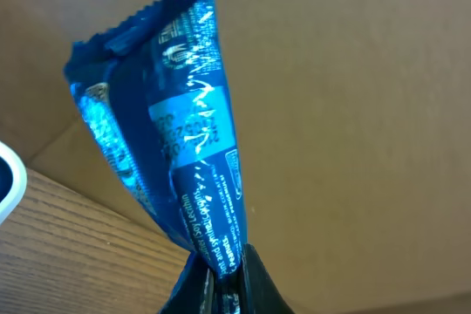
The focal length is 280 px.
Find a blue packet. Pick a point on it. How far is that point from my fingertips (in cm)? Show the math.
Where the fingertips would meet: pixel (225, 259), depth: about 9.5 cm
Blue packet: pixel (144, 72), depth: about 6.8 cm
Ahead = object depth - fingertip depth = 6.8 - 9.5 = -2.7 cm
Right of the fingertips: about -1.9 cm
Down from the fingertips: about -5.5 cm
Distance = sqrt(ahead^2 + right^2 + down^2) = sqrt((-2.7)^2 + (-1.9)^2 + (-5.5)^2) = 6.4 cm
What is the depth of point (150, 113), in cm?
6.9
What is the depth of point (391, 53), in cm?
20.4
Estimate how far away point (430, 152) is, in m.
0.280
